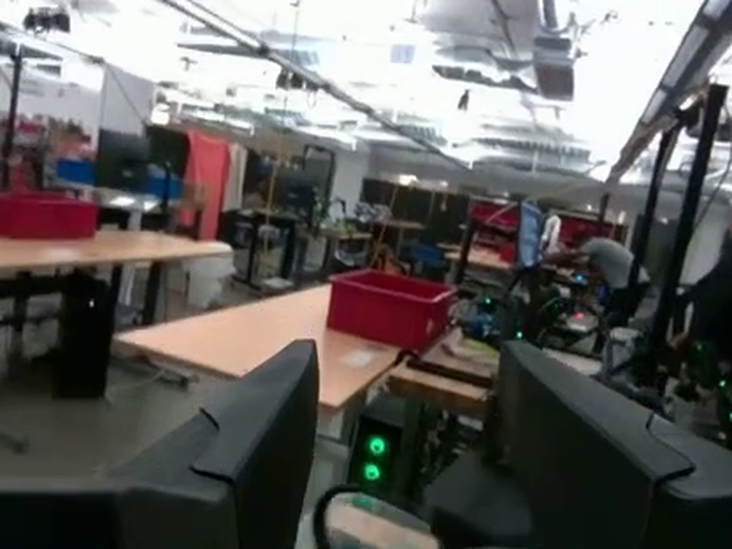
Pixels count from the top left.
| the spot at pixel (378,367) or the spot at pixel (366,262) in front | the spot at pixel (378,367) |
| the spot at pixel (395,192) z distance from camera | 574 cm |
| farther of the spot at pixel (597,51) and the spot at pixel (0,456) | the spot at pixel (597,51) |
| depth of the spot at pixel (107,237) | 355 cm |
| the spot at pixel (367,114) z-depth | 566 cm |
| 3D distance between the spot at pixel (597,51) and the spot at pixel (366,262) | 280 cm |
